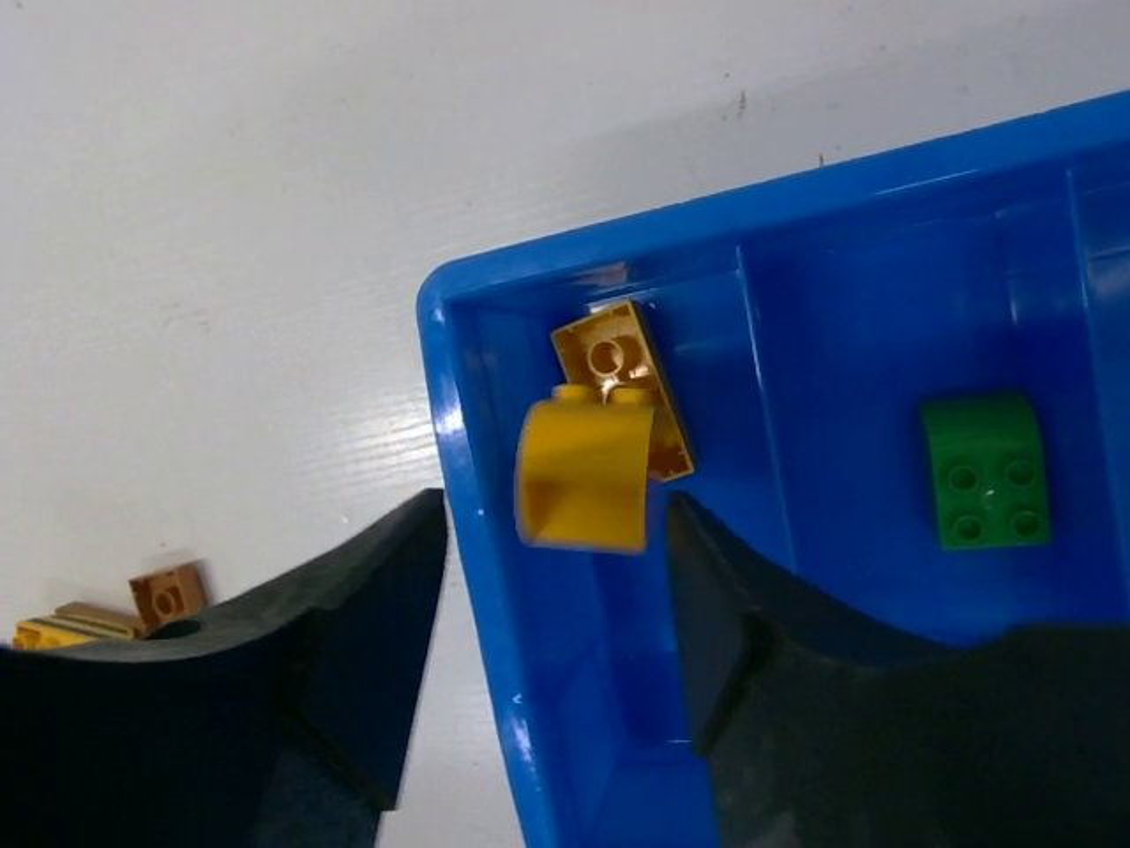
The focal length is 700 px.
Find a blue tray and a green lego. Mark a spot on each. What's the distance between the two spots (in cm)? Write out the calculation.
Blue tray: at (818, 301), depth: about 24.3 cm
Green lego: at (986, 446), depth: about 21.5 cm
Difference across the image: about 6.6 cm
Depth difference = 24.3 - 21.5 = 2.8 cm
Distance = sqrt(difference across the image^2 + depth difference^2) = sqrt(6.6^2 + 2.8^2) = 7.2 cm
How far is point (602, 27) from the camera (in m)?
0.259
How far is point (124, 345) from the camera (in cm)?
33.4
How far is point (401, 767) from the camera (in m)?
0.116
